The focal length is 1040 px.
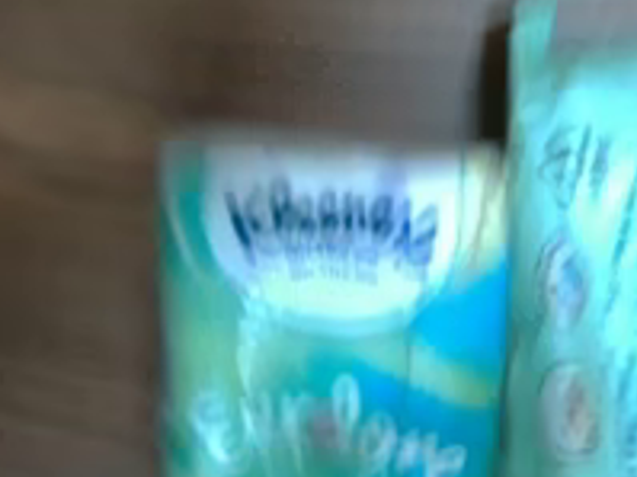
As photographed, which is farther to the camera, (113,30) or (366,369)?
(113,30)

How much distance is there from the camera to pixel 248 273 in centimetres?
14.8

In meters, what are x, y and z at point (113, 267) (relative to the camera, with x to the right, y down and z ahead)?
(-0.035, 0.005, 0.179)

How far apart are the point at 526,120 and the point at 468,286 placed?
1.02 inches

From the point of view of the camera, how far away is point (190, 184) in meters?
0.150

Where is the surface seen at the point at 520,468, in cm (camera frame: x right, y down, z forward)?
(2.9, 3.3, 15.0)

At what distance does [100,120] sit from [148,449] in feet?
0.191

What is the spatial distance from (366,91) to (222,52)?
0.97 inches

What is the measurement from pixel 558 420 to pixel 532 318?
0.015 metres

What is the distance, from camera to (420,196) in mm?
147

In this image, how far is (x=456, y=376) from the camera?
5.87 inches

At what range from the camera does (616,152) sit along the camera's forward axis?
15.1 cm

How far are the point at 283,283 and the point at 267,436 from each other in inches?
0.92

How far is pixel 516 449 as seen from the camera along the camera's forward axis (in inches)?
5.91

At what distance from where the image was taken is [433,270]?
147 millimetres

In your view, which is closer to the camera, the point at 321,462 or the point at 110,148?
the point at 321,462

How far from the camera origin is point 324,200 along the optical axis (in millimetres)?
147

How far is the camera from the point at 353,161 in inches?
5.88

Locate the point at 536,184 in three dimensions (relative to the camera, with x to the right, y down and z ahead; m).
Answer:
(0.032, -0.008, 0.150)

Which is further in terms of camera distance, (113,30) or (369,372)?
(113,30)
